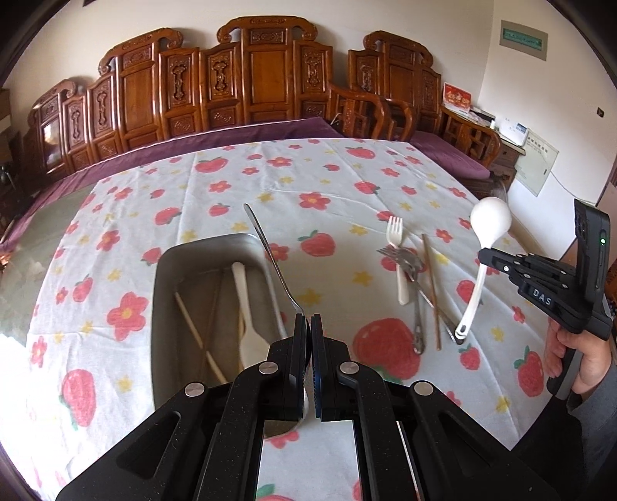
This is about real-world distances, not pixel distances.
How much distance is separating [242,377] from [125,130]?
56.61 inches

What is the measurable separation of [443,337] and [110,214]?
0.621 m

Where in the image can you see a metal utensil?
(267, 249)

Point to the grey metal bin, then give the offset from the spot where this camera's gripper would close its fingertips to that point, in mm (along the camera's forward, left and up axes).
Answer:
(165,277), offset (104, 162, 18)

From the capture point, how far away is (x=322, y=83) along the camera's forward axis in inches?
39.77

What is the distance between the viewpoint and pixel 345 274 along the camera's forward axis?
0.301 metres

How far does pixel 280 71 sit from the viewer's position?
0.924 metres

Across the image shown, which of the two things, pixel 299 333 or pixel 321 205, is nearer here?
pixel 299 333

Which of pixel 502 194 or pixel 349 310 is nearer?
pixel 349 310

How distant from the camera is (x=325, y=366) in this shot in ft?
0.266

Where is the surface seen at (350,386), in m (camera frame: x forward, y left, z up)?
(0.073, -0.015, -0.043)

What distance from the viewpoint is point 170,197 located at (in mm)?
398

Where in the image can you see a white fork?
[402,289]

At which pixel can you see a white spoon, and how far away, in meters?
(247, 307), 0.248 meters

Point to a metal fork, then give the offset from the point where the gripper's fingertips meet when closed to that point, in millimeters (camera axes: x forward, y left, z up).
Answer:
[427, 300], offset (147, -155, -15)

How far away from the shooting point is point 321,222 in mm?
365

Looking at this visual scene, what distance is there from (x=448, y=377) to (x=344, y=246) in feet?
0.733

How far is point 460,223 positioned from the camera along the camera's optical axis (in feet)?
1.329

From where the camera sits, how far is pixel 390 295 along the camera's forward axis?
283mm

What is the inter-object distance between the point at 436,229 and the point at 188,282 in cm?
40.6

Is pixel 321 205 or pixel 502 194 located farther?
pixel 502 194

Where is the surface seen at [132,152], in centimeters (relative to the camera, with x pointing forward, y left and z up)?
(85.6, 89.1, 55.4)
